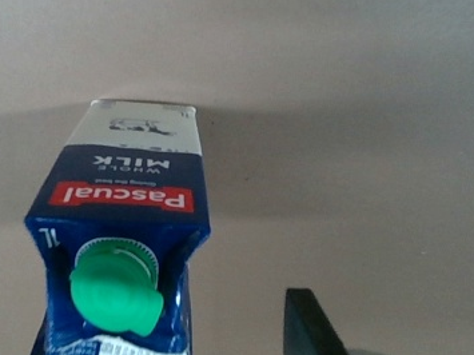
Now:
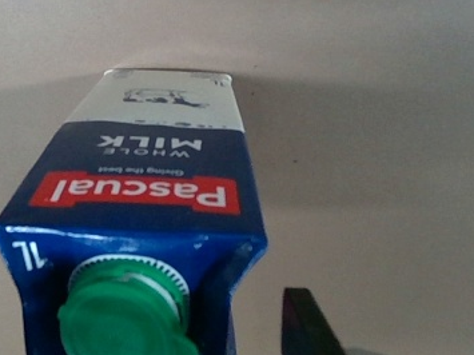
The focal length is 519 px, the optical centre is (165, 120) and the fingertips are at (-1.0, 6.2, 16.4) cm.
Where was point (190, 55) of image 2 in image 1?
[162, 90]
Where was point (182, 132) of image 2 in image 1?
[155, 155]
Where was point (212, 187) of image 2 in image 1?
[176, 194]
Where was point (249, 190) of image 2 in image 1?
[201, 196]
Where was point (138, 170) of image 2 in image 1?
[123, 181]
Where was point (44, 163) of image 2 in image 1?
[55, 175]
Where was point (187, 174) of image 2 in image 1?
[158, 185]
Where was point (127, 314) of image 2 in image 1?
[117, 276]
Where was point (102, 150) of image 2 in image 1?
[96, 166]
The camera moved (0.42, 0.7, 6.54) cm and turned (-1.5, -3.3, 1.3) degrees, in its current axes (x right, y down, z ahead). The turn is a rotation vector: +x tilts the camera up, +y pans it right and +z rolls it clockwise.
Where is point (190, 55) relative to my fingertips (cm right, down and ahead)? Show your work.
In image 1: (162, 90)
Lens distortion: small
Corrected for the turn = (162, 90) rotated by (1.5, 3.3, -1.3) degrees = (191, 76)
Parallax in y = 76 - 55 = 21 px
Pixels from centre = 76 - 120 = -44 px
Depth = (focal length · move down - pixels from centre · move ahead) / parallax = (519 · 0.7 - (-44) · 6.54) / 21 = (363.3 - (-287.76)) / 21 = 651.06 / 21 = 31.0 cm
Right of the camera = (x - centre x) · depth / focal length = (190 - 165) · 31.0 / 519 = 1.5 cm
Down from the camera = (y - centre y) · depth / focal length = (55 - 120) · 31.0 / 519 = -3.9 cm
Offset = (right, down, depth) - fingertips = (1.5, -3.9, 31.0) - (-1.0, 6.2, 16.4) = (2.5, -10.1, 14.6) cm
Would closing now pinch that exact spot? no
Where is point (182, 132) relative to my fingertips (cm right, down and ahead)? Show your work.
In image 1: (155, 155)
Lens distortion: small, but the point shifts too little to triangulate reliably
Estimated depth ≈ 19.5 cm
Right of the camera = (x - centre x) · depth / focal length = (182 - 165) · 19.5 / 519 = 0.6 cm
Down from the camera = (y - centre y) · depth / focal length = (132 - 120) · 19.5 / 519 = 0.5 cm
Offset = (right, down, depth) - fingertips = (0.6, 0.5, 19.5) - (-1.0, 6.2, 16.4) = (1.6, -5.7, 3.1) cm
Would closing now pinch that exact spot? no
